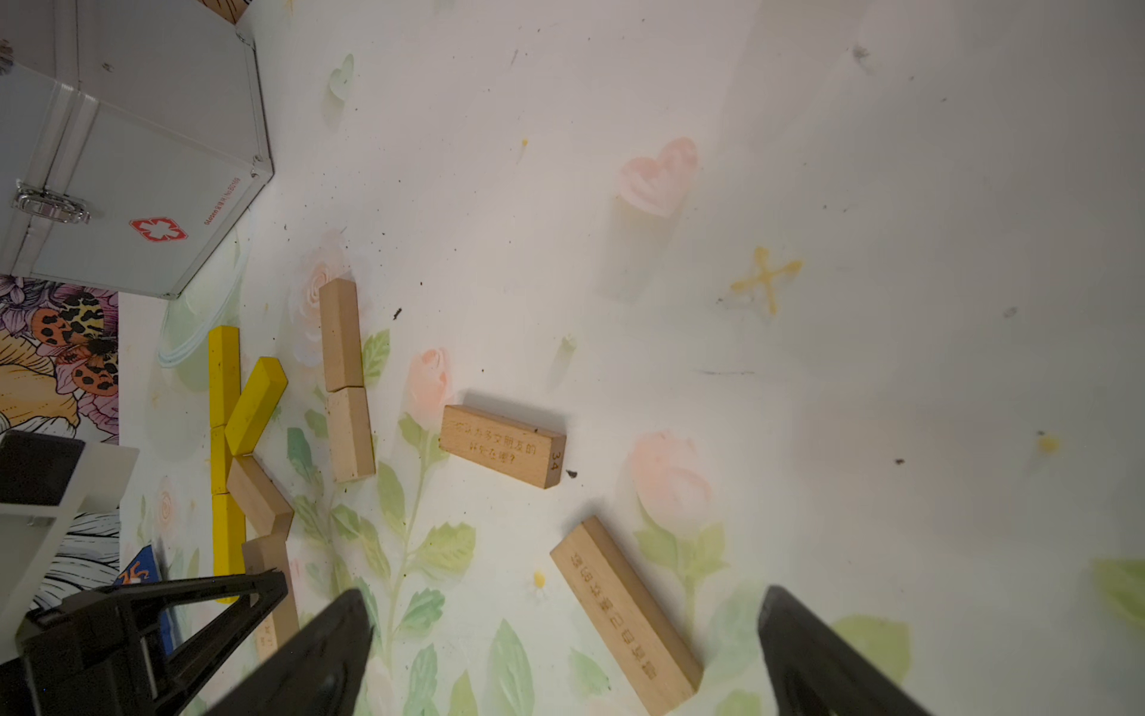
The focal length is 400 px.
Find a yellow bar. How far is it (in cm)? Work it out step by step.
Position in the image: (264, 389)
Edge pixels: (233, 454), (277, 359)
Size in the image = √((277 - 233)² + (454 - 359)²) = 105 px
Real size ≈ 9.4 cm
Depth = focal length × real size / size in the image = 400 × 9.4 / 105 = 35.8 cm
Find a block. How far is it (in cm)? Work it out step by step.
Position in the image: (653, 657)
Edge pixels: (600, 635), (652, 599)
Size in the image = √((652 - 600)² + (635 - 599)²) = 63 px
Real size ≈ 2.8 cm
Depth = focal length × real size / size in the image = 400 × 2.8 / 63 = 17.8 cm
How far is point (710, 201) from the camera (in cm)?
17.7
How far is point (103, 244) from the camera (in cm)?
38.2
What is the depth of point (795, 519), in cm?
15.6
